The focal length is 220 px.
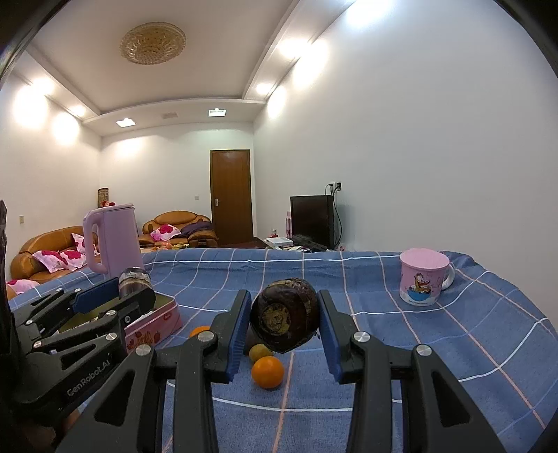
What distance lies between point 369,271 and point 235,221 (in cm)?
431.2

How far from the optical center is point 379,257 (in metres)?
0.450

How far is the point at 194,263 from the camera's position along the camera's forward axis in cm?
52.7

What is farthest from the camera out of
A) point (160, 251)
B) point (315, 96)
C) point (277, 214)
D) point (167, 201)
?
point (167, 201)

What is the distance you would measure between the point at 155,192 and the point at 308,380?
4.615 metres

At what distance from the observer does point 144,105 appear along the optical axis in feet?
8.652

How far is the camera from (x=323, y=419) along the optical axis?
140mm

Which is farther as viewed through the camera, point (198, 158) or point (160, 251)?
point (198, 158)

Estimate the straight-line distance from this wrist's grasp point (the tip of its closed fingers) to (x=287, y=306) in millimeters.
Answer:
28

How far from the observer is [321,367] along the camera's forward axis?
0.689 feet

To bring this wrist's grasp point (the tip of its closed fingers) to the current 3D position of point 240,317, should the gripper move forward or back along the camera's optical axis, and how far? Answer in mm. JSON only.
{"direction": "back", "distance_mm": 36}

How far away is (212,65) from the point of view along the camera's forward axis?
215.2 centimetres

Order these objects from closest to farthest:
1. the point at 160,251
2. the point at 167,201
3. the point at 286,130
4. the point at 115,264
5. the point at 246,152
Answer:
the point at 115,264 → the point at 160,251 → the point at 286,130 → the point at 167,201 → the point at 246,152

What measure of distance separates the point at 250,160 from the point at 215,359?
4.801 metres

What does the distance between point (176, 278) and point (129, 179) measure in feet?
14.601

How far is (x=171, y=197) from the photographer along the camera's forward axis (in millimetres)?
3951

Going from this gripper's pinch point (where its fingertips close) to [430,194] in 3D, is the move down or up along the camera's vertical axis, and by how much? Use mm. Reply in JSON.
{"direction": "up", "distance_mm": 279}

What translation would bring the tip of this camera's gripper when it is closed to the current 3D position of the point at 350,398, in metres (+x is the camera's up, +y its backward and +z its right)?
(-0.120, -0.031, 0.067)

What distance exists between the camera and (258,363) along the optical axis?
0.635ft

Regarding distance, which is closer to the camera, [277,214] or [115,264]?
[115,264]

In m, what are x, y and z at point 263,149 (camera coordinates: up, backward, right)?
(1.676, -3.715, -0.336)

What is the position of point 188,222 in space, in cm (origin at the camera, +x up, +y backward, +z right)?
(33.4, -378.8, -175.7)

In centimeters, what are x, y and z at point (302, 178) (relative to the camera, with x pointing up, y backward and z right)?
(70.4, -237.8, 23.9)

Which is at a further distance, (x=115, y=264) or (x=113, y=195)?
(x=113, y=195)

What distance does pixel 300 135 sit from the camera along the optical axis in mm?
2289

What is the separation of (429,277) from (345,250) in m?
1.464

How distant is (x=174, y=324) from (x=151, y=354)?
0.266 m
